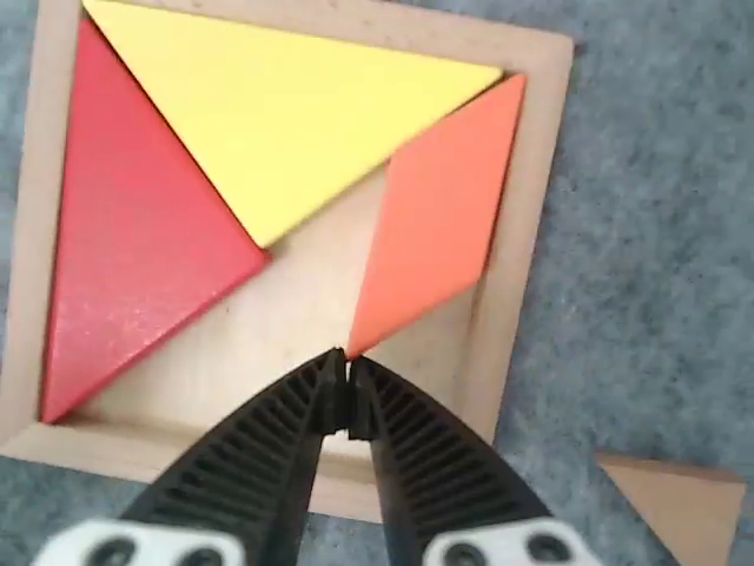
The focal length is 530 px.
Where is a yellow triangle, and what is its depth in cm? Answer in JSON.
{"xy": [282, 119], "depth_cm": 12.3}
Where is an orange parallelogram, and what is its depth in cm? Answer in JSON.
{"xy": [436, 223], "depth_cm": 12.5}
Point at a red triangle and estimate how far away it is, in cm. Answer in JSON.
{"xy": [131, 258], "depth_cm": 12.5}
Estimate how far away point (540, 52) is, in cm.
12.5
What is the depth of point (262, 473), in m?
0.09
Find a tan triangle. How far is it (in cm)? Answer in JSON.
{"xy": [676, 507], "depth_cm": 13.2}
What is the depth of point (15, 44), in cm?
13.0
